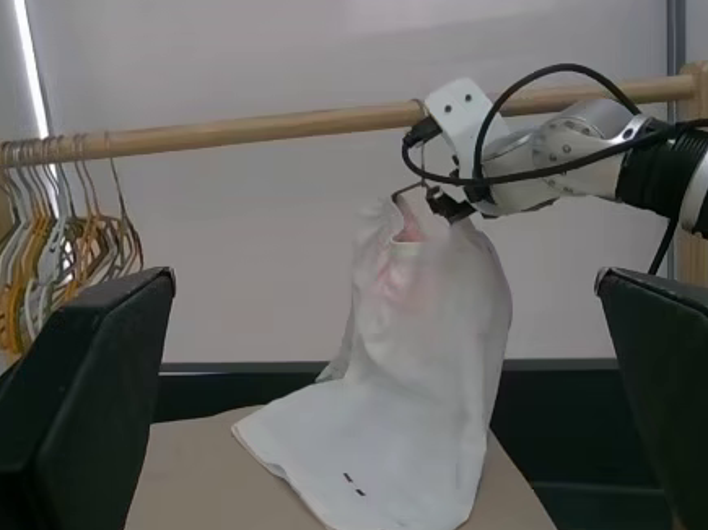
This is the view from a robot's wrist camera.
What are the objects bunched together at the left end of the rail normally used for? They are hangers, used for hanging up clothes.
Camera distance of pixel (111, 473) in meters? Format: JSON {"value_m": 0.074}
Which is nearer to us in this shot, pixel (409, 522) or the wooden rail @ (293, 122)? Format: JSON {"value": "pixel (409, 522)"}
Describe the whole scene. A wooden rail runs across the view in front of a pale wall, with a cluster of hangers at its left end. A white piece of clothing hangs from it with its lower part draped over a beige surface, and a white and black robot arm reaches in from the right. Two dark gripper fingers frame the lower corners of the view.
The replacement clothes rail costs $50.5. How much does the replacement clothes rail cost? $50.5
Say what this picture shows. A robot arm is next to a white garment hanging from a wooden rail.
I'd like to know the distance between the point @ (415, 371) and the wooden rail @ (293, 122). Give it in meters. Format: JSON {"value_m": 0.298}
